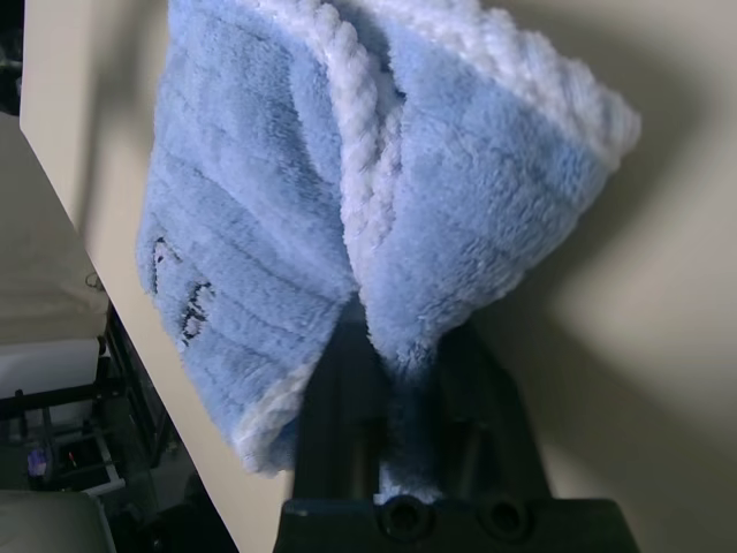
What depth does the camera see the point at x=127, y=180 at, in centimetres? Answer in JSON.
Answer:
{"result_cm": 29.3}
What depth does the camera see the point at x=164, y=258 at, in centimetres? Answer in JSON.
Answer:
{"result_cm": 15.3}
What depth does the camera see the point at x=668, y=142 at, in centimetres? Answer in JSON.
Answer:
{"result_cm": 9.1}
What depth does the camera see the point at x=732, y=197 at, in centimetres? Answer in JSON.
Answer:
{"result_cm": 8.5}
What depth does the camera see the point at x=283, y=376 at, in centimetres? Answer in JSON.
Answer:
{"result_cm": 12.2}
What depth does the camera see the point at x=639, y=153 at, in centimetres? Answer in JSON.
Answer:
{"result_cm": 9.6}
